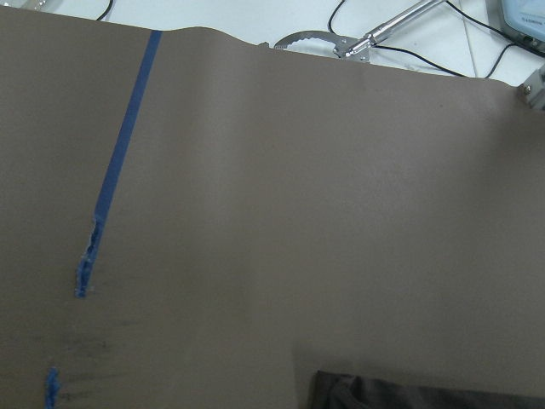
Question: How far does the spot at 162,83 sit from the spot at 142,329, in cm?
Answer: 21.0

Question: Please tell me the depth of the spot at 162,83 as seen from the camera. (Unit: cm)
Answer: 34.9

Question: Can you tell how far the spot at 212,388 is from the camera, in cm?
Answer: 24.6

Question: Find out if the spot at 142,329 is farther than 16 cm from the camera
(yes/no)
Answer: Yes

